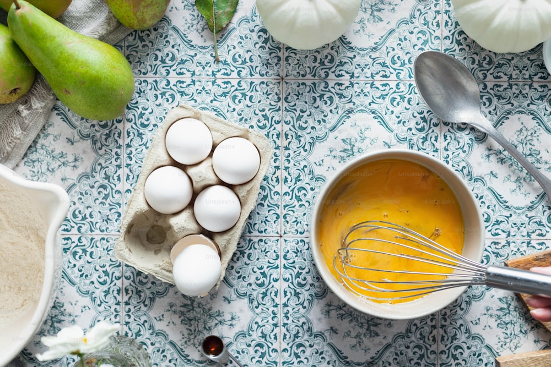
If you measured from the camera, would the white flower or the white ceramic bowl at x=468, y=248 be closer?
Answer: the white flower
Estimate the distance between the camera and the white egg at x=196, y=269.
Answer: 25.8 inches
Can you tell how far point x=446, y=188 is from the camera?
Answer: 27.9 inches
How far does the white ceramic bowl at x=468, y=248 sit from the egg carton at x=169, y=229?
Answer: 11.3 inches
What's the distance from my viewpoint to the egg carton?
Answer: 27.9 inches
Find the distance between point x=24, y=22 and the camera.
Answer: 25.6 inches
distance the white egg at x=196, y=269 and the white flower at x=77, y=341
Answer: 4.7 inches
